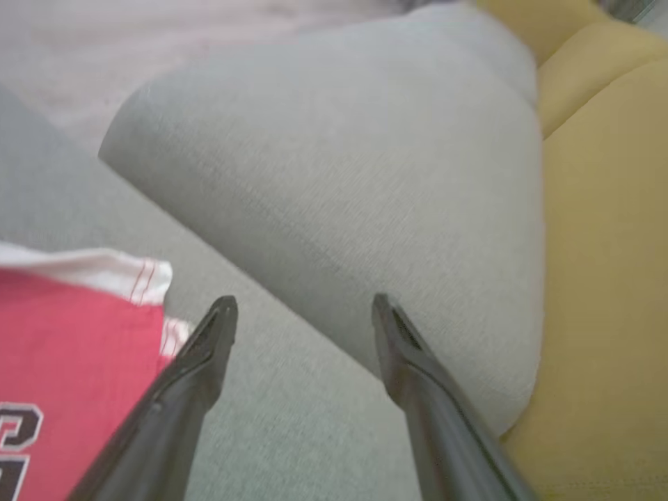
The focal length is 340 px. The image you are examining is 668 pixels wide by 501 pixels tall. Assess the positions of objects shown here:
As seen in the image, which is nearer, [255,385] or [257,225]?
[255,385]

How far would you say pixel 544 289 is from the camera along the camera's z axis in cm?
54.1

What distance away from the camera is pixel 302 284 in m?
0.350

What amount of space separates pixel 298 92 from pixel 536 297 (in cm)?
43.5

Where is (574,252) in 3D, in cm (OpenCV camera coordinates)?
(38.1, 0.4, 58.1)

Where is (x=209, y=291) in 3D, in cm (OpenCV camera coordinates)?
(-8.3, 2.7, 22.2)

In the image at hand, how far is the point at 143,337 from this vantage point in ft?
0.583

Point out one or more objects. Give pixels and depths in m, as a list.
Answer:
- mustard-yellow padded cushion (639,278): 0.448 m
- rounded grey fabric bolster (339,175): 0.409 m

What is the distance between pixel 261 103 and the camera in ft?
1.398

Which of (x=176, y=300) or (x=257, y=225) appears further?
(x=257, y=225)

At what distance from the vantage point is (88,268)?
7.31 inches

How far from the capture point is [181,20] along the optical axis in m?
1.271

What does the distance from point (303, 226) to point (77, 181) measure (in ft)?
0.642

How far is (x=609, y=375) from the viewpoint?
379mm

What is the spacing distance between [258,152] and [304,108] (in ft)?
0.419

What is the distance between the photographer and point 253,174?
357mm

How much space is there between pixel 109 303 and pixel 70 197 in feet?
0.282

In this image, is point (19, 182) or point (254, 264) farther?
point (254, 264)
